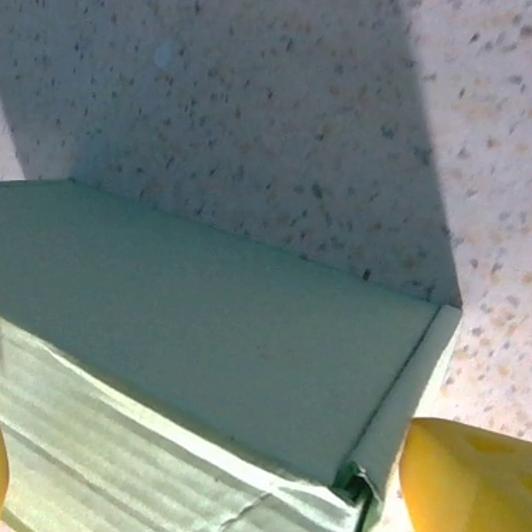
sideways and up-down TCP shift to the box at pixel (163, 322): 0.7 cm to the left / 0.9 cm up
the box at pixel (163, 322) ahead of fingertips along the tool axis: 2.4 cm
